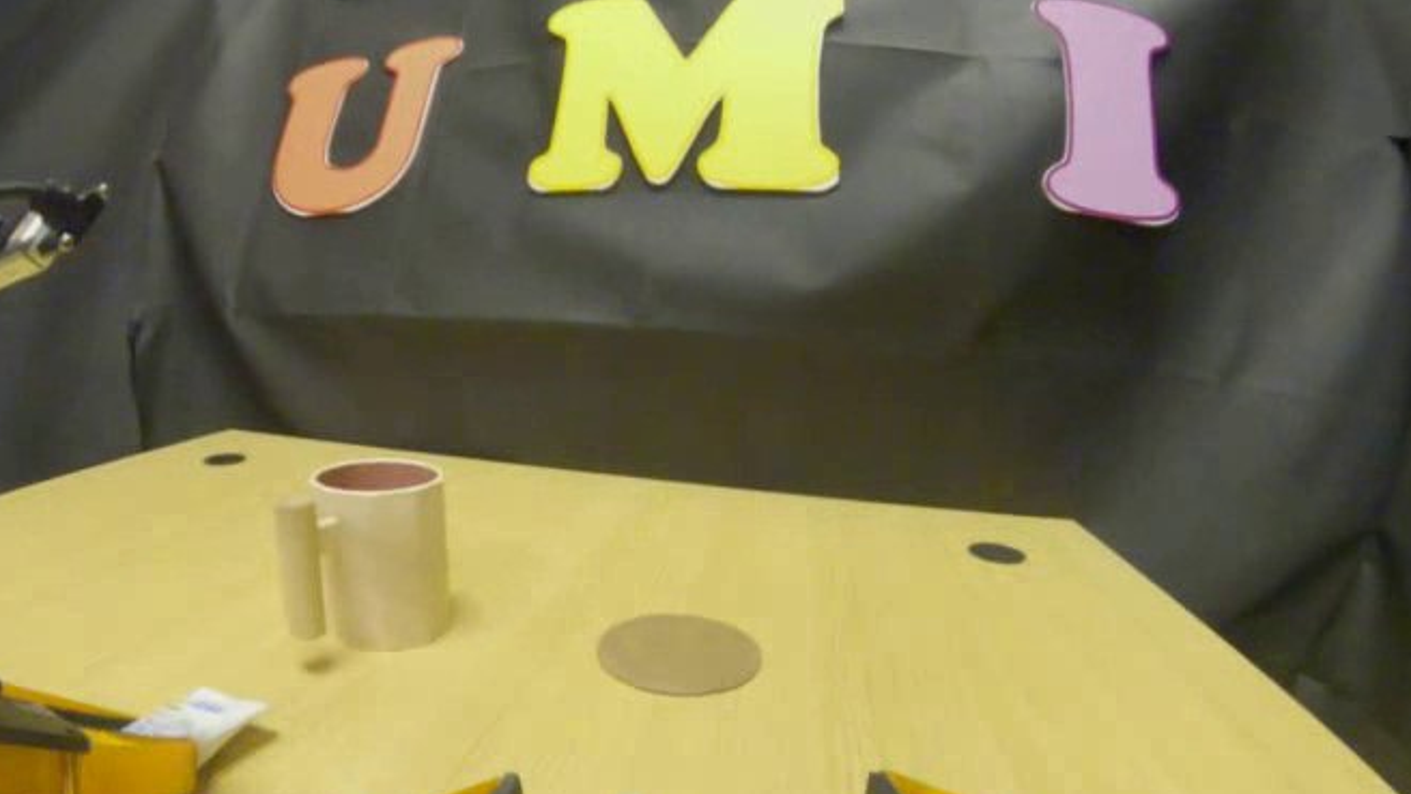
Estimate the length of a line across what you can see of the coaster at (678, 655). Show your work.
True size ≈ 9.0 cm
Edge pixels: (599, 656), (762, 656)
Apparent size = 762 - 599 = 163 px
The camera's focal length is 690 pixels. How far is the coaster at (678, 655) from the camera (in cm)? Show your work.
Depth = focal length · true size / apparent size = 690 · 9.0 / 163 = 38.1 cm
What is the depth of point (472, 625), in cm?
37.8
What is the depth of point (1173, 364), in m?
0.597
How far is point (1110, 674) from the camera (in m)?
0.357
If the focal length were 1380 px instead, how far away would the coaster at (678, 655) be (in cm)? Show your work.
Depth = focal length · true size / apparent size = 1380 · 9.0 / 163 = 76.2 cm
